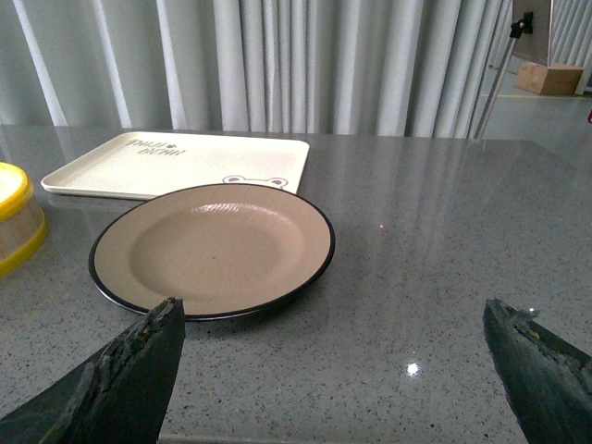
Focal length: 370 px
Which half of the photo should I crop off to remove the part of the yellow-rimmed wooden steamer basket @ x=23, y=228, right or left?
left
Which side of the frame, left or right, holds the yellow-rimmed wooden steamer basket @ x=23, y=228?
left
